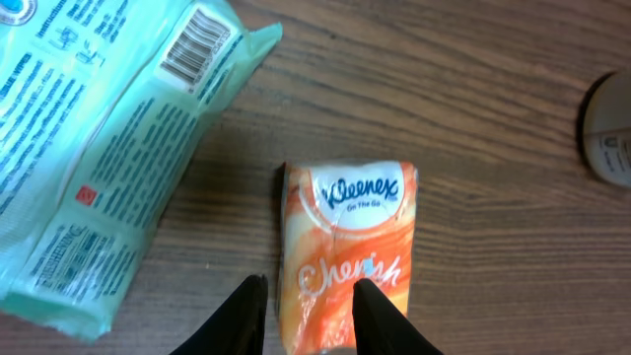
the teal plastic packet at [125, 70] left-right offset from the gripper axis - left by 59 mm
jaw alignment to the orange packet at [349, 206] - right by 13 mm, up by 12 mm
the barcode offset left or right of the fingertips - left by 36 mm
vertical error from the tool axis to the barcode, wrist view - up by 70 mm
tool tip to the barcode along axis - 44 mm
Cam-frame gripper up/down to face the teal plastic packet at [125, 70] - up
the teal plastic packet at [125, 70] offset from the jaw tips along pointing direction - 32 mm
